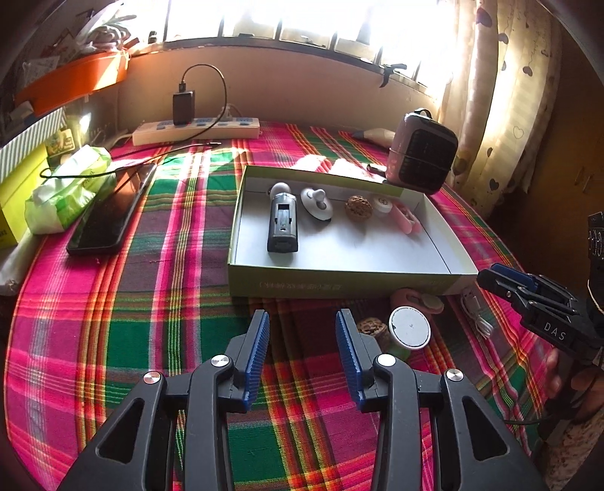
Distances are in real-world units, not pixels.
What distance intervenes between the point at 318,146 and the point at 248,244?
317 millimetres

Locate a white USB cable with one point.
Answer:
[477, 311]

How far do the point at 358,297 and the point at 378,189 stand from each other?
6.23 inches

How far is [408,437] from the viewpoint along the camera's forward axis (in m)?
0.042

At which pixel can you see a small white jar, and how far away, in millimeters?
[382,203], 268 millimeters

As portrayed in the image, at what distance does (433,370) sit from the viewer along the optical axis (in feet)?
0.497

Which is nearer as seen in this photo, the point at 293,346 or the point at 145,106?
the point at 293,346

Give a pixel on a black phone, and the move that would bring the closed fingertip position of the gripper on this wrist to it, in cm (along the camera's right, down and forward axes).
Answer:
(109,211), offset (-22.0, -8.6, 6.5)

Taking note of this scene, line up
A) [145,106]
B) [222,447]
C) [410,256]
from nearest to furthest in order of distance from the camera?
[222,447] → [410,256] → [145,106]

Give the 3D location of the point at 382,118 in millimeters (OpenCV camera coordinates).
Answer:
(237, -405, 563)

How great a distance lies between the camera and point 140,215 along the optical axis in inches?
8.01

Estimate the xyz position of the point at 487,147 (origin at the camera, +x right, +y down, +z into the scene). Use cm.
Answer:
(69.5, -40.9, 59.0)

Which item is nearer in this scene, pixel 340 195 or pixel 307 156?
pixel 340 195

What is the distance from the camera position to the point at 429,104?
542mm

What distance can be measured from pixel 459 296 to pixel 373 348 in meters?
0.195

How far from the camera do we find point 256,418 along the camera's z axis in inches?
4.42

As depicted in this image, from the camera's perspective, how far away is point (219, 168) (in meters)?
0.291

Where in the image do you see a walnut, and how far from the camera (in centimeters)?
(358, 206), 24.3 centimeters

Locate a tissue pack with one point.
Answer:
(66, 187)

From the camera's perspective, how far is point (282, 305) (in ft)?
0.559

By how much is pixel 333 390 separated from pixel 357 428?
0.032 metres

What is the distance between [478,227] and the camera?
353 millimetres

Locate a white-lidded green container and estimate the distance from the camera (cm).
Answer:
(409, 328), 14.0 cm
